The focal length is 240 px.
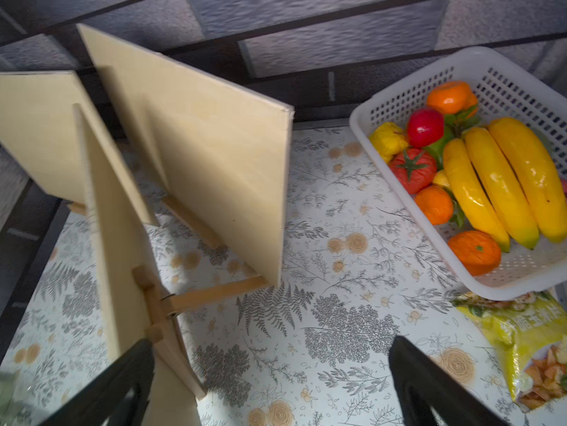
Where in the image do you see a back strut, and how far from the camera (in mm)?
[216, 293], 339 mm

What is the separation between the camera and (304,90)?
1.794 feet

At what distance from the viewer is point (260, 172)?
26.6cm

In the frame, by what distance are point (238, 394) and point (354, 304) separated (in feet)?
0.817

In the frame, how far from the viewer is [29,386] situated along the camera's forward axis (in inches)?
19.33

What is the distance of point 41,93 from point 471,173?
2.303ft

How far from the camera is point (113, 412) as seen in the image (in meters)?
0.073

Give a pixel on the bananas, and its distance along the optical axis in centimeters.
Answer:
(499, 176), 35.3 centimeters

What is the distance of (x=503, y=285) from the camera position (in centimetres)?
30.6

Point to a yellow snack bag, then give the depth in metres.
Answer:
(543, 343), 0.316 metres

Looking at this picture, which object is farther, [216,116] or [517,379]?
[517,379]

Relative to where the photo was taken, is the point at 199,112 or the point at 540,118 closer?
the point at 199,112

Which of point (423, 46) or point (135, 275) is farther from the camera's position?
point (423, 46)

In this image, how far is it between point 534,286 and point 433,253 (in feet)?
0.452

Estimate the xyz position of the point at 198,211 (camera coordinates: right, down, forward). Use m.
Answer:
(-0.169, -0.003, 0.462)

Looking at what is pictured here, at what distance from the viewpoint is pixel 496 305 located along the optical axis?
1.133 feet

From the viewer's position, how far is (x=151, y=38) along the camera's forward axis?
479 millimetres

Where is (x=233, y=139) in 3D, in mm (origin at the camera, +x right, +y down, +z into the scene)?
(-59, -78, 271)

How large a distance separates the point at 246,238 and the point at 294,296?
153mm

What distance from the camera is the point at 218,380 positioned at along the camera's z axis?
0.421 m
